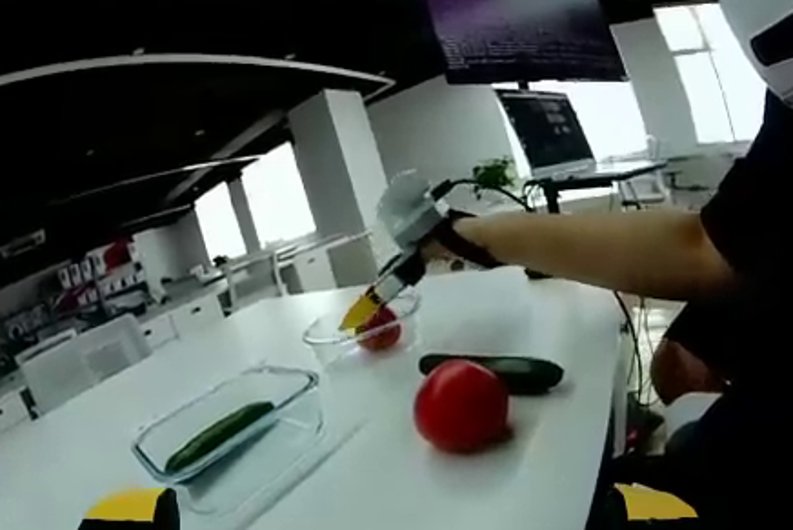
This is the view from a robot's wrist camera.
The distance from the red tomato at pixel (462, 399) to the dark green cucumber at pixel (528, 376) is 9.0 cm.
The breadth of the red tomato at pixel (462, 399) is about 7.2 cm.
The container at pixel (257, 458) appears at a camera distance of 35.5 cm.
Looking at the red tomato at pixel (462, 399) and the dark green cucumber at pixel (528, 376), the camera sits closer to the red tomato.
